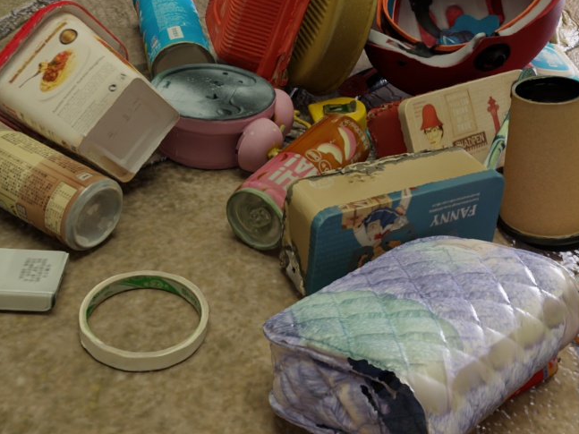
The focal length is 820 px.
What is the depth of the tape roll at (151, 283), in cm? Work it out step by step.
Opposite edges: (78, 319), (209, 319)
Real size: about 8.9 cm
Size in pixels = 209 - 78 = 131 px
Depth = focal length * real size / size in pixels = 820 * 8.9 / 131 = 55.7 cm
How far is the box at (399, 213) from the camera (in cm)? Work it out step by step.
Opposite edges: (282, 243), (503, 178)
Real size: about 17.8 cm
Size in pixels = sqrt((503 - 282)^2 + (243 - 178)^2) = 230 px
Depth = focal length * real size / size in pixels = 820 * 17.8 / 230 = 63.5 cm
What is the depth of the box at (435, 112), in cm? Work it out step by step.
Opposite edges: (367, 114), (523, 75)
Real size: about 15.1 cm
Size in pixels = sqrt((523 - 367)^2 + (114 - 75)^2) = 161 px
Depth = focal length * real size / size in pixels = 820 * 15.1 / 161 = 76.9 cm
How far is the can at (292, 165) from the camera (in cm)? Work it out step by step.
Opposite edges: (363, 106), (235, 234)
Real size: about 15.3 cm
Size in pixels = sqrt((363 - 235)^2 + (234 - 106)^2) = 181 px
Depth = focal length * real size / size in pixels = 820 * 15.3 / 181 = 69.3 cm
